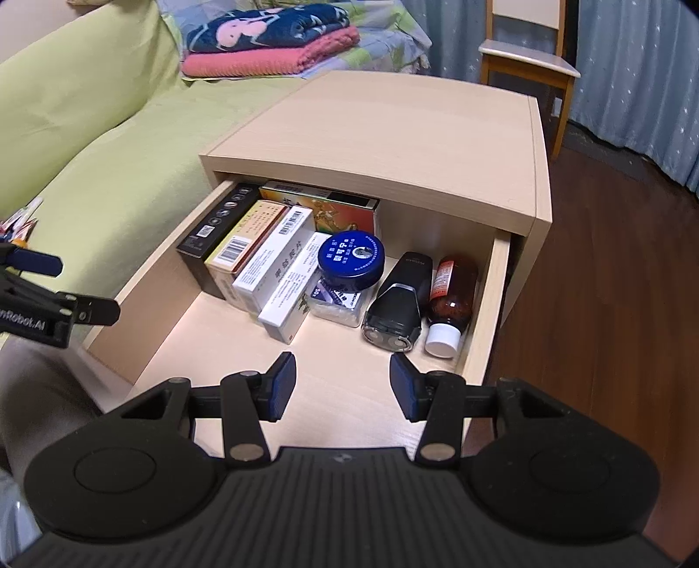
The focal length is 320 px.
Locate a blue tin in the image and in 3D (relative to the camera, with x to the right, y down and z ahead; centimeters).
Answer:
(352,261), at (0.8, -1.2, 31.9)

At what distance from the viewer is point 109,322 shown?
0.174 metres

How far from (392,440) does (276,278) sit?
19.1cm

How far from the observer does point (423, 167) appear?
294 millimetres

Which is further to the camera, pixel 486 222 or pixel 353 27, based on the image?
pixel 353 27

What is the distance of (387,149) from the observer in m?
0.321

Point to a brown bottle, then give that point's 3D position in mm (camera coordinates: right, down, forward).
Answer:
(452, 293), at (103, 19, 301)

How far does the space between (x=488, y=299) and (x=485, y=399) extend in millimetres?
178

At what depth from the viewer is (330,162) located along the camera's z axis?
12.41 inches

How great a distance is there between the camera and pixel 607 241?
0.784 meters

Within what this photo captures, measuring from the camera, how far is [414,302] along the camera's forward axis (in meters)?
0.309

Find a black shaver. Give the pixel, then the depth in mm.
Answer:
[396,306], 306 mm

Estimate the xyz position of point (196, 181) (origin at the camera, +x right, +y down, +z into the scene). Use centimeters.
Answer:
(-27.1, -16.9, 54.3)

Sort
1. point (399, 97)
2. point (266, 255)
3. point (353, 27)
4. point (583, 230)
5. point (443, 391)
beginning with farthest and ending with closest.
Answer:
1. point (353, 27)
2. point (583, 230)
3. point (399, 97)
4. point (266, 255)
5. point (443, 391)

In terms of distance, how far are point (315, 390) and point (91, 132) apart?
103.7 cm

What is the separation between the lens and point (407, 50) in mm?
1276

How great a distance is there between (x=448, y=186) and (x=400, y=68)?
1.338 metres

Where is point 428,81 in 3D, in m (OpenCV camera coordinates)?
(0.139, -0.317, 0.465)

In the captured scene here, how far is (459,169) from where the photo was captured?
0.288 meters

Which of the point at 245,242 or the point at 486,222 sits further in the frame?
the point at 245,242
